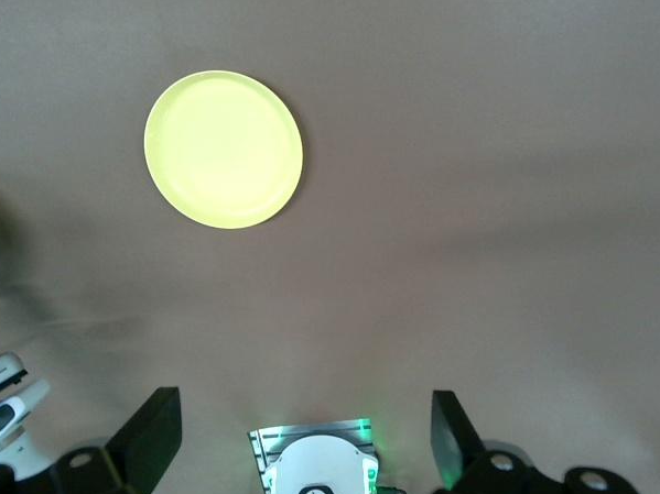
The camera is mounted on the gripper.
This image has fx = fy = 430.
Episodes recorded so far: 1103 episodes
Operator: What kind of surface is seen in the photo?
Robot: The surface is a plain, smooth, greyish-brown one.
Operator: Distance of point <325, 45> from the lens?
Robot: around 47.2 cm
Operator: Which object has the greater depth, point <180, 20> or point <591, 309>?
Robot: point <591, 309>
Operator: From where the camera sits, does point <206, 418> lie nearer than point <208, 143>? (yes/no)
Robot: no
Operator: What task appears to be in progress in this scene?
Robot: A robotic gripper appears to be positioned to handle a plate, although it is not holding it at this moment.
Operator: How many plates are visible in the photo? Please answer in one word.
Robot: One
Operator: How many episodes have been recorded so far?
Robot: A total of 1103 episodes have been recorded so far.
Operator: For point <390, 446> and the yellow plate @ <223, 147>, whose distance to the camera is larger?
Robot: point <390, 446>
